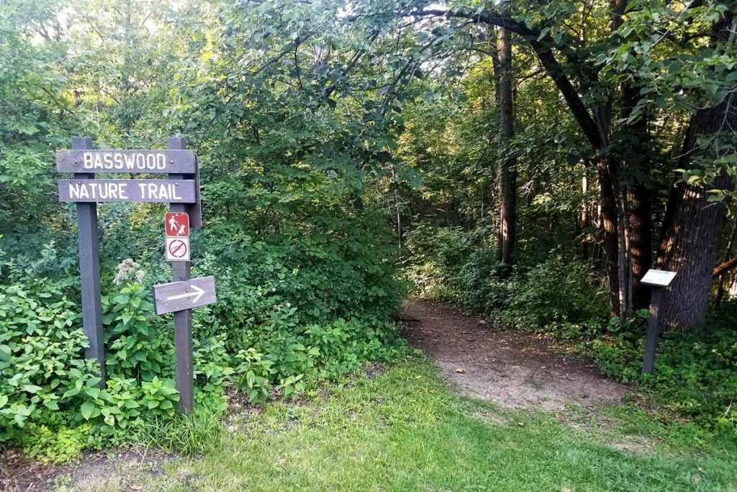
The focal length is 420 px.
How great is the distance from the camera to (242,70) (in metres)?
5.03

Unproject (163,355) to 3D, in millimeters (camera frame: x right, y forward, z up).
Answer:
(-1810, 3748, -967)

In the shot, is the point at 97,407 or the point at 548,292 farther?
the point at 548,292

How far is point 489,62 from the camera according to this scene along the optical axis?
1065cm

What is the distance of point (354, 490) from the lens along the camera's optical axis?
9.56ft

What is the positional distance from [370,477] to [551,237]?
11.4 metres

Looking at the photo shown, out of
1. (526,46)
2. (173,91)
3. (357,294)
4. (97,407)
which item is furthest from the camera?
(526,46)

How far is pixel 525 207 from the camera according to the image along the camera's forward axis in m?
13.0

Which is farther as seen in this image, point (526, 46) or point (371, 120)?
point (526, 46)

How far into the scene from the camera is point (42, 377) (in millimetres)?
3240

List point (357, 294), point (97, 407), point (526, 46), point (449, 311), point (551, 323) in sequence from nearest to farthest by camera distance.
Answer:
point (97, 407) → point (357, 294) → point (526, 46) → point (551, 323) → point (449, 311)

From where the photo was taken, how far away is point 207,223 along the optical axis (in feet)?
17.4

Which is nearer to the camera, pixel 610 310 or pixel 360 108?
pixel 360 108

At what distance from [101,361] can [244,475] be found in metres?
1.47

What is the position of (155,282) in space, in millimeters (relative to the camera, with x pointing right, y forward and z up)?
(-2018, 4023, -341)

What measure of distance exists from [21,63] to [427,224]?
44.7 feet

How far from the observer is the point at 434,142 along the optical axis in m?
13.6

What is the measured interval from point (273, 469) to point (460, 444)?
1.57 m

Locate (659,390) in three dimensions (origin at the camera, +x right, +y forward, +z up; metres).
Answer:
(3.33, 4.85, -1.66)

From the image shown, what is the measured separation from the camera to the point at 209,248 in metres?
4.83

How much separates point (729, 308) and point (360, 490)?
8.00 meters

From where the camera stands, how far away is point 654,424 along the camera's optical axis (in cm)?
415

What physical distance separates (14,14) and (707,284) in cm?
903
